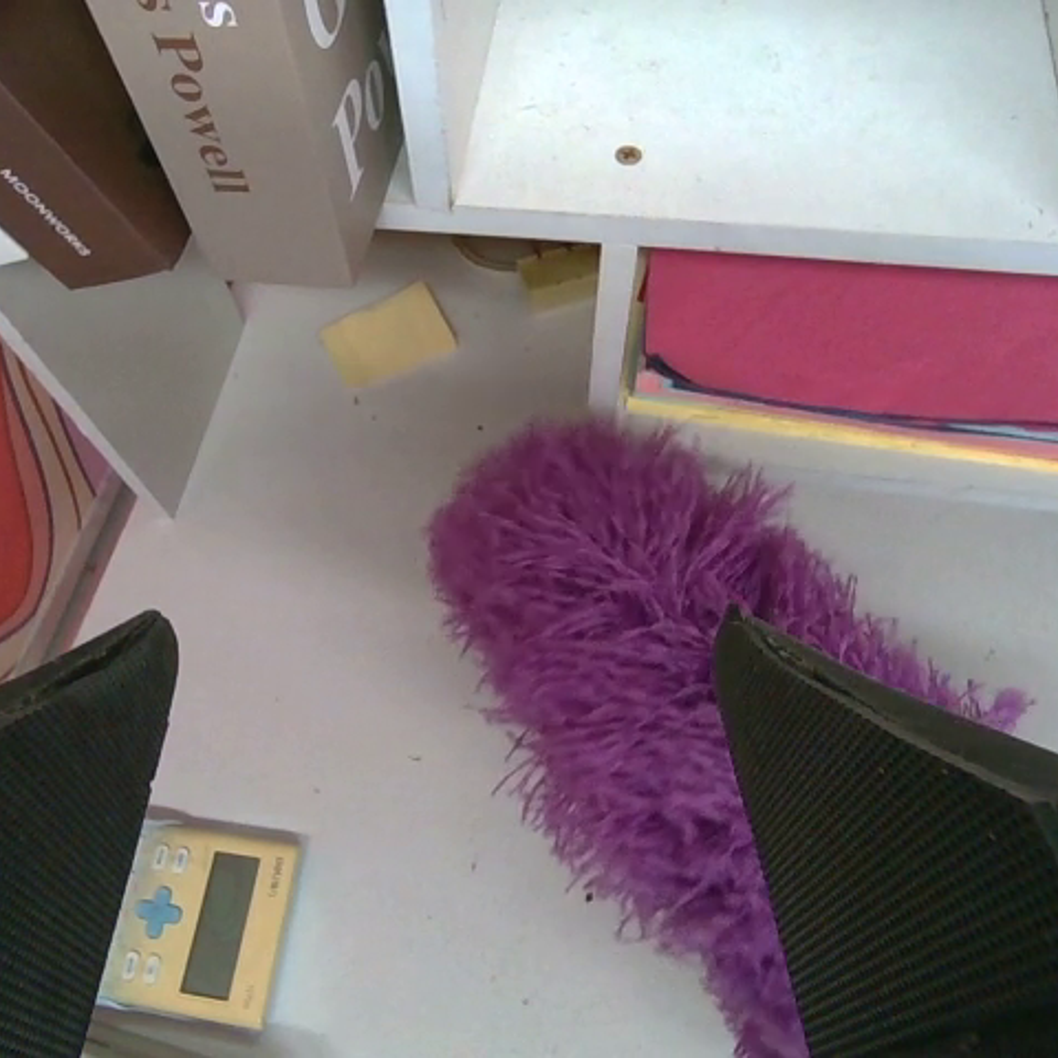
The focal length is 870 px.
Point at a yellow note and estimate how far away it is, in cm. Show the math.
Location: (395, 336)
Opposite edges: (336, 363), (442, 314)
Apparent size = sqrt((442 - 336)**2 + (363 - 314)**2) = 117 px
Physical size ~ 7.4 cm
Depth = focal length * physical size / apparent size = 870 * 7.4 / 117 = 55.0 cm
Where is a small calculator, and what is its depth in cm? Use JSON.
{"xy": [195, 953], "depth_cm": 38.2}
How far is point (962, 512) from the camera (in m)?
0.46
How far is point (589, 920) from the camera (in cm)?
38.7
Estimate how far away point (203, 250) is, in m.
0.25
